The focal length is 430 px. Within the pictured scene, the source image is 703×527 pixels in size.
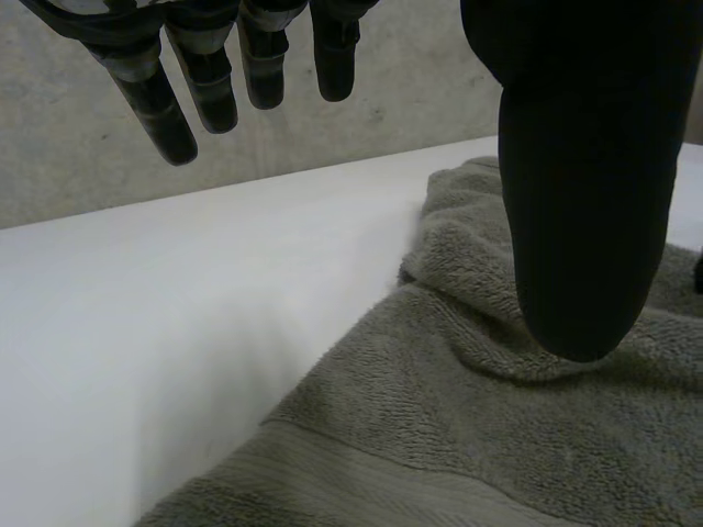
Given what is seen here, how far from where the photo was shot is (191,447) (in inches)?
8.94

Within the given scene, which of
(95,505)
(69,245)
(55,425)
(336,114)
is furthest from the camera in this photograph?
(336,114)

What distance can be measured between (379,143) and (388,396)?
60.9 cm

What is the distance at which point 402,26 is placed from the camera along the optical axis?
69.8cm

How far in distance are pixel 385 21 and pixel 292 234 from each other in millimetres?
429

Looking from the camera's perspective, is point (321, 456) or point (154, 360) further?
point (154, 360)

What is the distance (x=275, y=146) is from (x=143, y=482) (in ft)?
1.868

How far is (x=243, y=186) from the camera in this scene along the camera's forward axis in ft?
2.228

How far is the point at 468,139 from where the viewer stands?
83.6cm

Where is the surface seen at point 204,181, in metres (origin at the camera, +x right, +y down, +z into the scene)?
(-0.231, -0.134, 0.672)

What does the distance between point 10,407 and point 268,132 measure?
0.518 metres

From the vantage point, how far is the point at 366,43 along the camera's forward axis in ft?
2.247

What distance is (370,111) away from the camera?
2.409 ft

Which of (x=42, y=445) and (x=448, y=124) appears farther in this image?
(x=448, y=124)

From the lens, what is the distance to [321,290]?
36.1 centimetres

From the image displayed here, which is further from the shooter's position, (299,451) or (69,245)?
(69,245)

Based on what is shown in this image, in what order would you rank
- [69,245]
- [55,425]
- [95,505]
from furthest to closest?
1. [69,245]
2. [55,425]
3. [95,505]

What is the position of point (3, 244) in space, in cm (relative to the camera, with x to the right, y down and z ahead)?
(-43.9, -2.9, 53.8)

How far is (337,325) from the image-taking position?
1.032 ft

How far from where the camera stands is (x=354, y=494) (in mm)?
193

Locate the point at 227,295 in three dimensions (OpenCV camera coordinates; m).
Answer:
(-0.106, 0.025, 0.367)

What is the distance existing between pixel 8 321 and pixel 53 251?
16.0 cm

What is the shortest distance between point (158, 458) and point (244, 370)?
0.236 feet
